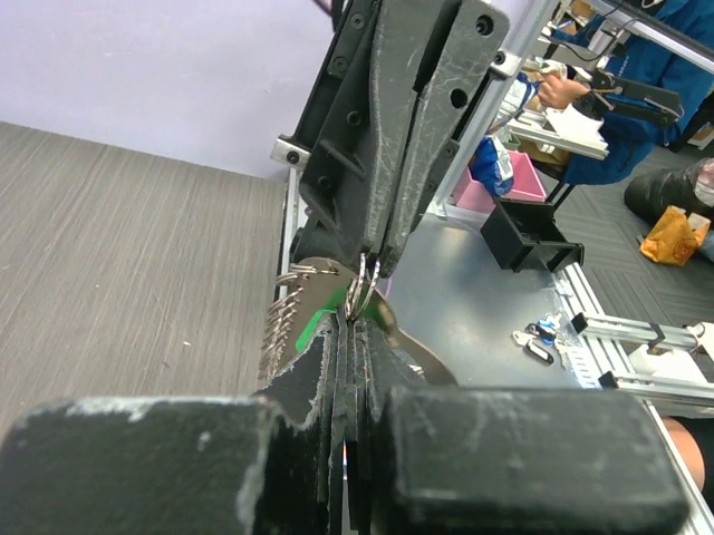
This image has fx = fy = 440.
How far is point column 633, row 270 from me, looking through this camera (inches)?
100 inches

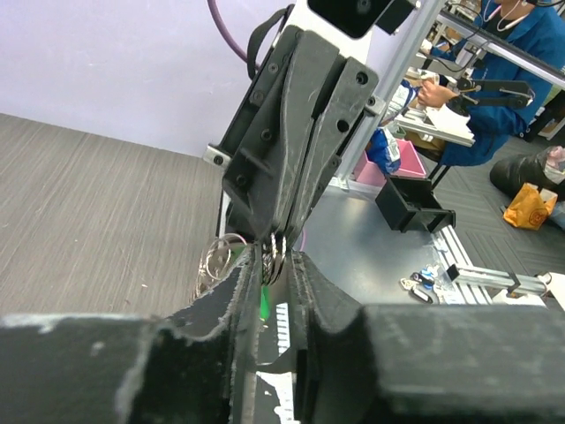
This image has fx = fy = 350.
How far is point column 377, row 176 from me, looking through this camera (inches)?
35 inches

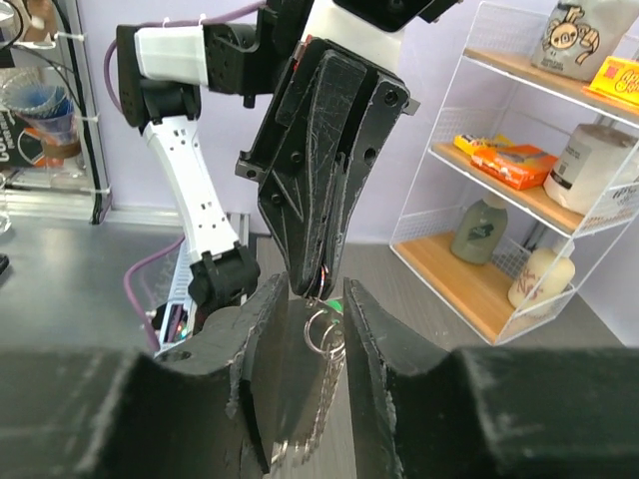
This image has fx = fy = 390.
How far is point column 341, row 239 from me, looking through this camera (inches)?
8 inches

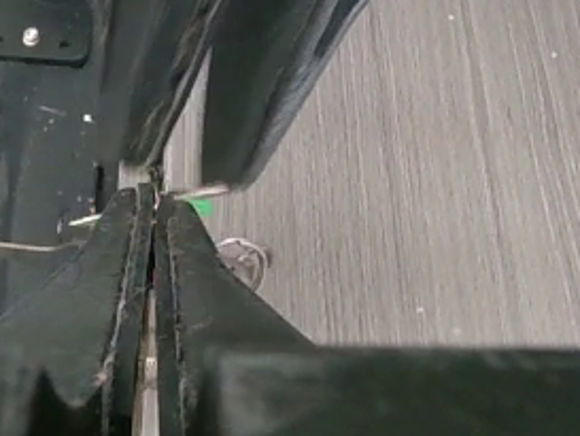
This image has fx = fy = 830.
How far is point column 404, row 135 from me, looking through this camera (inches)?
21 inches

